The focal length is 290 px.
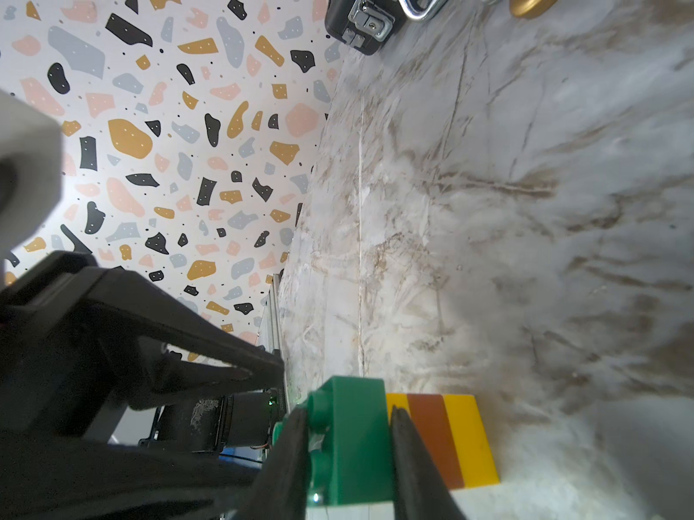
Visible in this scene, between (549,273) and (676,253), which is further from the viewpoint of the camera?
(549,273)

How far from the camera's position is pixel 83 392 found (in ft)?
0.405

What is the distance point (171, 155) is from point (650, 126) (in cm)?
62.0

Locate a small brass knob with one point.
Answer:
(531, 6)

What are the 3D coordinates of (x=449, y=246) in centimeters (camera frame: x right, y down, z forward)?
(6.0, -0.7, 16.8)

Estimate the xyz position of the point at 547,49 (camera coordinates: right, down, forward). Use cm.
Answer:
(9.3, -9.1, 13.3)

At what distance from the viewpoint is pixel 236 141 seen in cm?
54.7

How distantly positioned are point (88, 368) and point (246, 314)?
60.5 centimetres

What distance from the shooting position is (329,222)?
378mm

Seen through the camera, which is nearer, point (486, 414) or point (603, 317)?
point (603, 317)

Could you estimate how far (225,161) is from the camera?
557mm

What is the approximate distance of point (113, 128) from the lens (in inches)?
19.53

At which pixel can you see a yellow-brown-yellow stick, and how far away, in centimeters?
(441, 437), 11.6 centimeters

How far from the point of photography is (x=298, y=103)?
543mm

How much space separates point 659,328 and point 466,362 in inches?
2.90

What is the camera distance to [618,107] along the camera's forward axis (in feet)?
0.337

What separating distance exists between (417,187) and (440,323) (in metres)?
0.093

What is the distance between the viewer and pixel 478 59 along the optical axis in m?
0.175

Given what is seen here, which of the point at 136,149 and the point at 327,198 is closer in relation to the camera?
the point at 327,198
